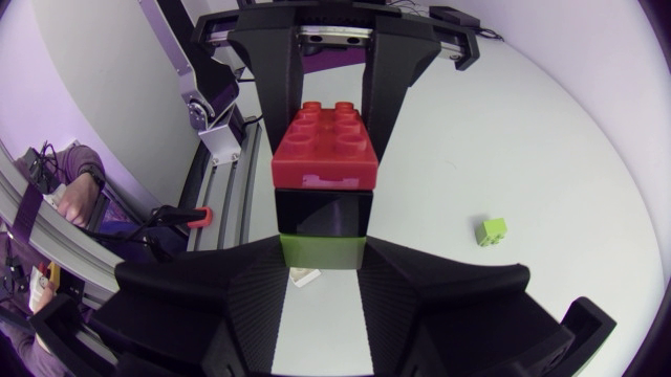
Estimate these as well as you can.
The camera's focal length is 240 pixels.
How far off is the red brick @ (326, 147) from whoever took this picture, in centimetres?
8.6 cm
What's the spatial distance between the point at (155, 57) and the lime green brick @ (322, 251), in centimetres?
193.6 cm
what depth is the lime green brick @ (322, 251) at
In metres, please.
0.095 m
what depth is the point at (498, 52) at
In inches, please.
21.9 in
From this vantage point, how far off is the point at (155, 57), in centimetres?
125.6 cm
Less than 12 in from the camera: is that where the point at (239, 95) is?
No
